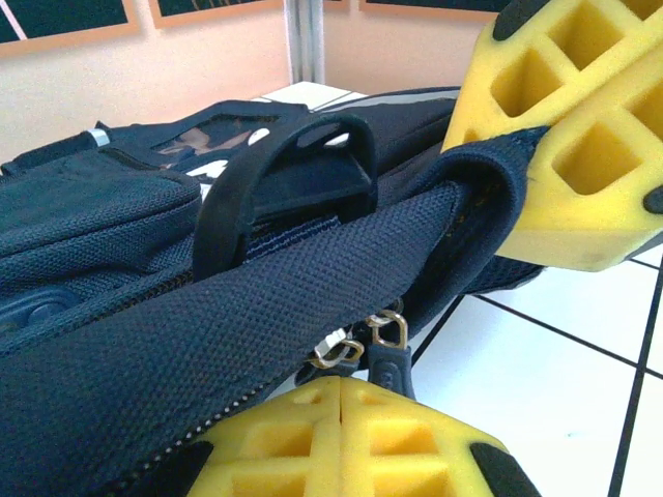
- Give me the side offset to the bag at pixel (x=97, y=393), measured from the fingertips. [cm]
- 2.7 centimetres to the left
